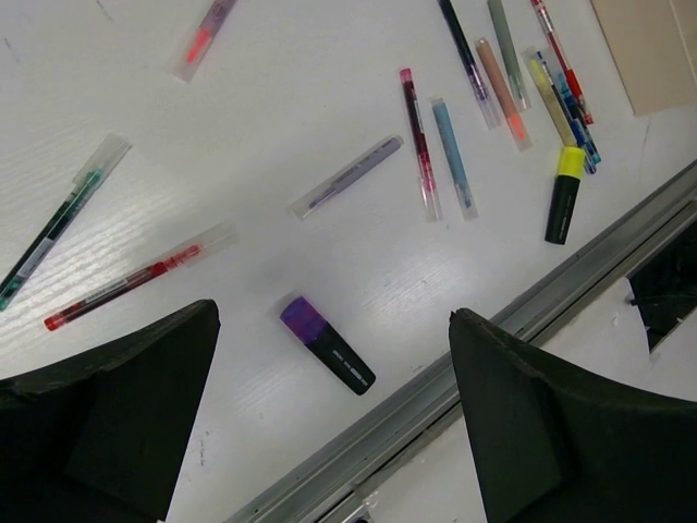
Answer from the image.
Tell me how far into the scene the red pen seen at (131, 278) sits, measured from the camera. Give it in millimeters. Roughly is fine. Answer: Maybe 308 millimetres.
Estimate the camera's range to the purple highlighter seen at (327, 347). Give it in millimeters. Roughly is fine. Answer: Around 357 millimetres.
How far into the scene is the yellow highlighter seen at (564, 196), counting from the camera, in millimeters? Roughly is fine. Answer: 458 millimetres, roughly.
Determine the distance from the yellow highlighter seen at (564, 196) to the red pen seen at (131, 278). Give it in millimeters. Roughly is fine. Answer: Best guess: 426 millimetres.
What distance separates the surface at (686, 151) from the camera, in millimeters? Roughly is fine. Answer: I'd estimate 559 millimetres.
